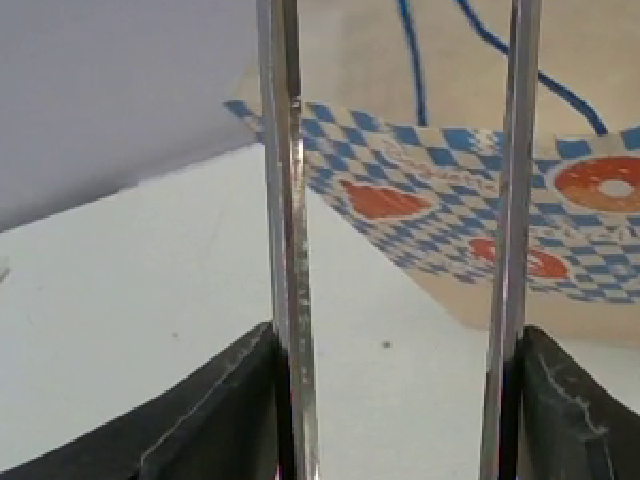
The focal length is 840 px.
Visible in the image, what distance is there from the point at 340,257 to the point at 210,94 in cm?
18.9

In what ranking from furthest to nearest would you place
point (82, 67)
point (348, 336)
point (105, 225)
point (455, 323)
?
point (105, 225)
point (82, 67)
point (348, 336)
point (455, 323)

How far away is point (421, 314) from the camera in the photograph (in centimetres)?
61.1

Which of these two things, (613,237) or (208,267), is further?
(208,267)

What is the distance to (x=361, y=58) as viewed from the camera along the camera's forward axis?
15.42 inches

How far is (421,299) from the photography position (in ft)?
2.026

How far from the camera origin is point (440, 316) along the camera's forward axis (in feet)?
1.976

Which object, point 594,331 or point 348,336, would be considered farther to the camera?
point 348,336

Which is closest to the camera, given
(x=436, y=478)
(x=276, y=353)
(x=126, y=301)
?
(x=276, y=353)

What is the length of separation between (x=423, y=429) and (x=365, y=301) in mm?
115

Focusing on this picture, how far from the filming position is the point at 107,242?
0.835 meters

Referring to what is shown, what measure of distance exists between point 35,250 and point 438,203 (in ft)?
2.017

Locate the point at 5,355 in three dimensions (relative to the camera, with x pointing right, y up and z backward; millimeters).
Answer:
(-299, -111, -846)

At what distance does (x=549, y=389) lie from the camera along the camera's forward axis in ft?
0.354

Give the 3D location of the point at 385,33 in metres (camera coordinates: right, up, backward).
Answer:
(0.032, 0.100, -0.404)

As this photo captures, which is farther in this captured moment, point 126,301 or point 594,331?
point 126,301

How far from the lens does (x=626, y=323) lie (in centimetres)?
46.6

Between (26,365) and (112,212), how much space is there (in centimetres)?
16.4

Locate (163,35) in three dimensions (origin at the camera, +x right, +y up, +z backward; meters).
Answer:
(-0.120, 0.160, -0.676)

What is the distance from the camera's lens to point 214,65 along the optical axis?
70.7 centimetres

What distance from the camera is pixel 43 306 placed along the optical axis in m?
0.846

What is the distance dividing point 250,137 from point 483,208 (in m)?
0.455

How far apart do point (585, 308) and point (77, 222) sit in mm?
570
